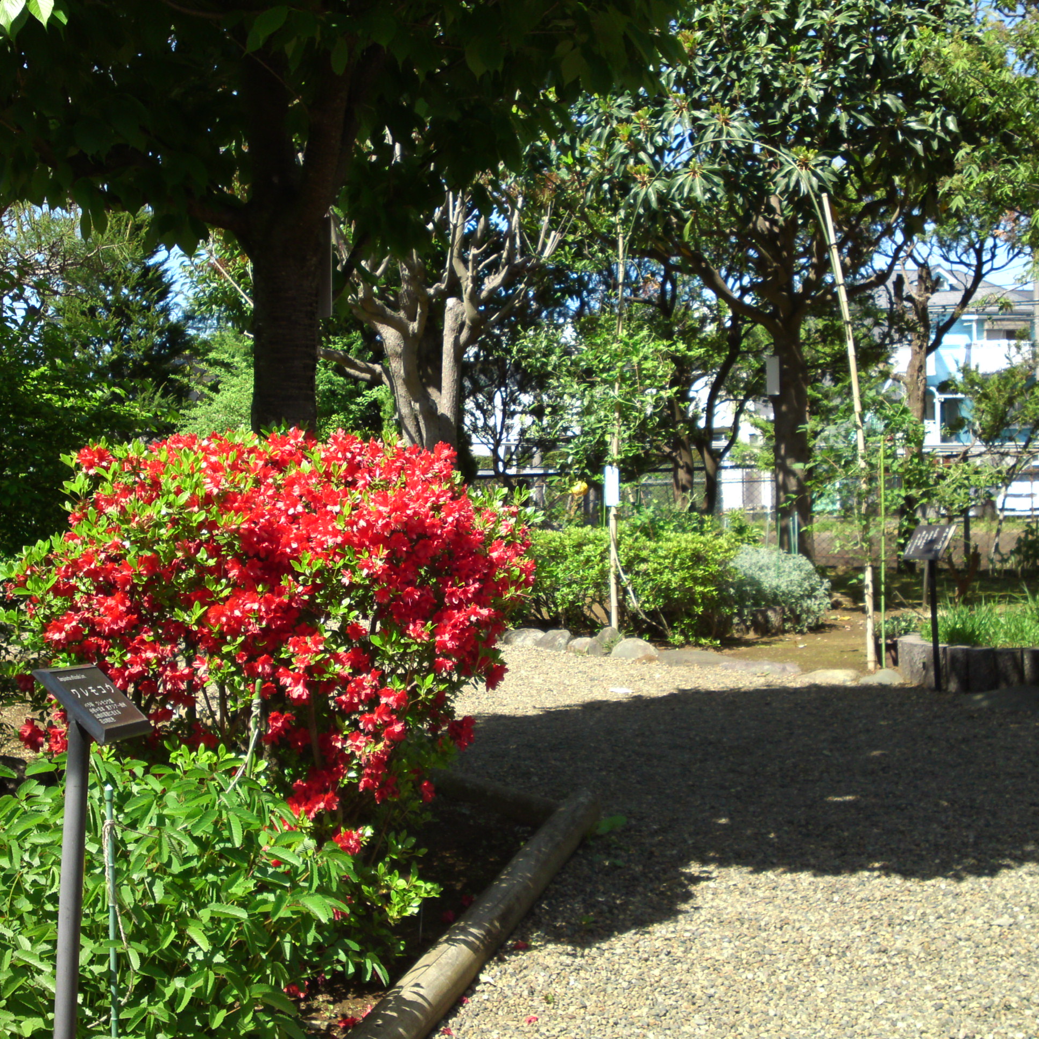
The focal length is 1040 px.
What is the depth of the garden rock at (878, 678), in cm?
803.9
